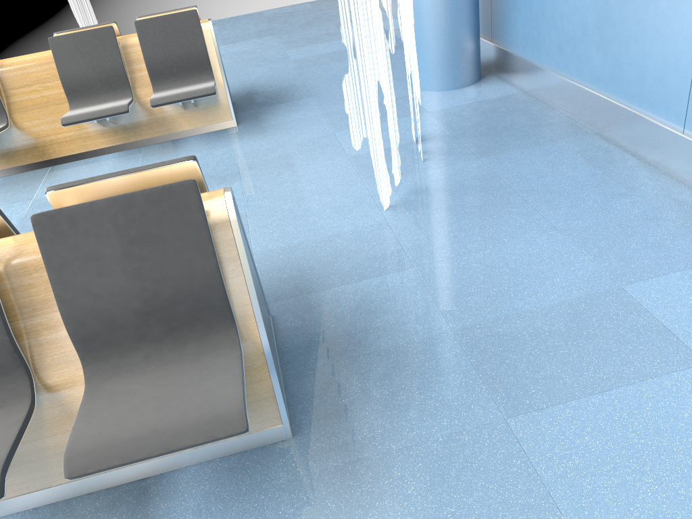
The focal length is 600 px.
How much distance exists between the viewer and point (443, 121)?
4342 mm

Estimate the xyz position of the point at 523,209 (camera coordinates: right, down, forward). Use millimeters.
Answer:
(925, -263, 3126)

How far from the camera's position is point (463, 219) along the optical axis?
3.13m

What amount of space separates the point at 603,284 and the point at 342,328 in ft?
3.63

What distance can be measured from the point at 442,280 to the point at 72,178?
314cm

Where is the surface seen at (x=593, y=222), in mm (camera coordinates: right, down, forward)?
(1207, -179, 2919)

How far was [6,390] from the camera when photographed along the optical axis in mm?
1851

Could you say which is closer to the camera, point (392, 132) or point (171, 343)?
point (171, 343)

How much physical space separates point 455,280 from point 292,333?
0.77 meters

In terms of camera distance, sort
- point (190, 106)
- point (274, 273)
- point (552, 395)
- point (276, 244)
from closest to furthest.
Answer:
point (552, 395), point (274, 273), point (276, 244), point (190, 106)

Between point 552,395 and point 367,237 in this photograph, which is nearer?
point 552,395

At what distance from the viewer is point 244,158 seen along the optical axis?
431 centimetres

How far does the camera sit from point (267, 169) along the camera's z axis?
407cm

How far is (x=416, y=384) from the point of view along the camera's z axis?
7.18 ft

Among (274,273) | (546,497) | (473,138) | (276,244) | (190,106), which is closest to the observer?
(546,497)

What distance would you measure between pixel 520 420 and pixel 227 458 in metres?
0.99

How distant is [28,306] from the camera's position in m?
1.86

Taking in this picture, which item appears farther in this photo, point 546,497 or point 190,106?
point 190,106

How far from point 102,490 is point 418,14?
13.2 ft

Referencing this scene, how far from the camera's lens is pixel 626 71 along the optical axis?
339 centimetres

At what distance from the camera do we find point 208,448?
2.02m

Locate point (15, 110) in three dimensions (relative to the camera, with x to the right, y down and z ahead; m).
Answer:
(-2.57, -1.16, 4.67)

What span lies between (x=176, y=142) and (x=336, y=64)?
208cm
